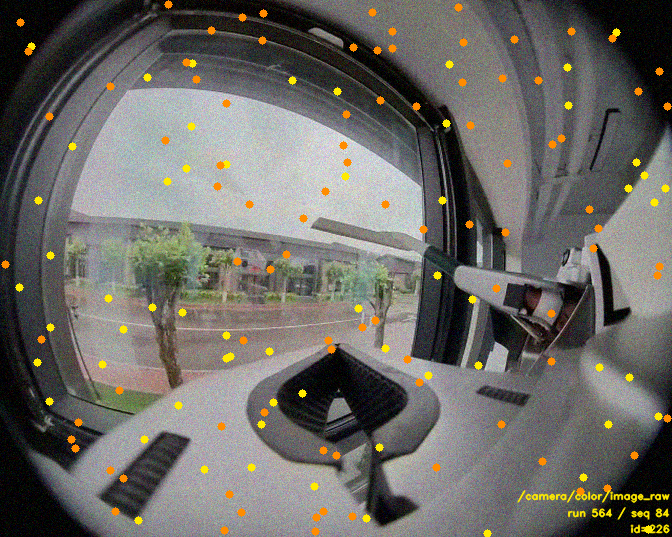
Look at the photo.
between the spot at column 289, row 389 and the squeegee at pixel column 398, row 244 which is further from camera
The squeegee at pixel column 398, row 244.
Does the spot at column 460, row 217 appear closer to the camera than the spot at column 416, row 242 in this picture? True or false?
False.
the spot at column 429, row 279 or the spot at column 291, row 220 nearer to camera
The spot at column 291, row 220.
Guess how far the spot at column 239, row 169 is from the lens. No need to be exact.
20 cm.
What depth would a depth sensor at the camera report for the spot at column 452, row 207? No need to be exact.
34 cm.
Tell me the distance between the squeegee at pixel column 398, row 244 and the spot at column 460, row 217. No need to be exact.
27 cm.
